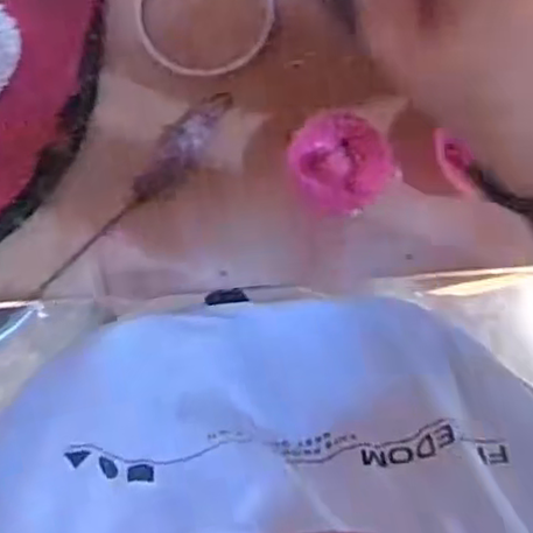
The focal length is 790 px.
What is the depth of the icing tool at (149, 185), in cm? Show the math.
Edges: (199, 101), (39, 298)
Actual size across the line of sight ≈ 16.3 cm
Size in pixels = √((199 − 39)² + (298 − 101)²) = 254 px
Depth = focal length × actual size / size in pixels = 790 × 16.3 / 254 = 50.7 cm
